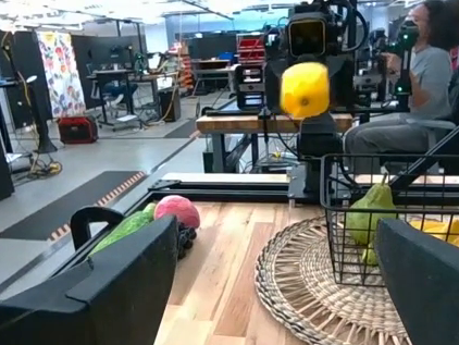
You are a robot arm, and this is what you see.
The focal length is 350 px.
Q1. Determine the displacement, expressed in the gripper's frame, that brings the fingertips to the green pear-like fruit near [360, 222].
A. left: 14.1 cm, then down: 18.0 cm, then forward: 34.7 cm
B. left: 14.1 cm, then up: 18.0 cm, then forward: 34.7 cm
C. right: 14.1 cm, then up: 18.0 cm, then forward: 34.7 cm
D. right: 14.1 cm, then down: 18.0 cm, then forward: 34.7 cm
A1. D

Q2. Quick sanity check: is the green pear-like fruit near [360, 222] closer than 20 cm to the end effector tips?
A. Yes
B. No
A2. B

